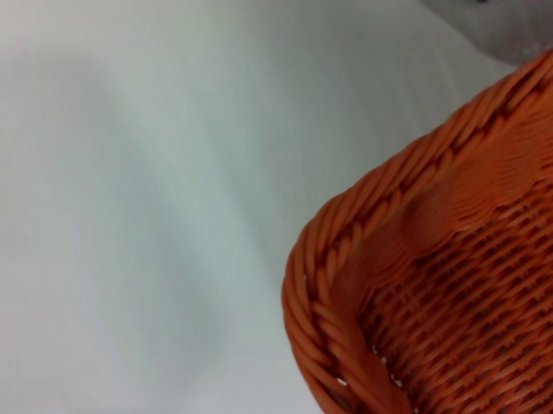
What's the z-distance of point (532, 263) from the camera? [centimetres] Roughly is fine.
Answer: 23 centimeters.
how far away is point (192, 264) from the camera in this shot
[centimetres] Roughly is fine.
Answer: 25 centimeters.
Along the viewing direction, how far away is point (105, 63)? [centimetres] Roughly is fine.
Answer: 27 centimeters.
Point (98, 140) is how far from the camera? [centimetres] Roughly is fine.
Answer: 26 centimeters.
How far is point (192, 264) away from point (105, 63)? [centimetres] Roughly is fine.
Answer: 11 centimeters.
Work out how far point (76, 107) is from point (532, 263). [centimetres] Roughly is fine.
Answer: 23 centimeters.
Camera distance of point (524, 228)? [centimetres] Roughly is fine.
Answer: 24 centimeters.
More than 50 centimeters between the camera and point (140, 387)?
Answer: No.
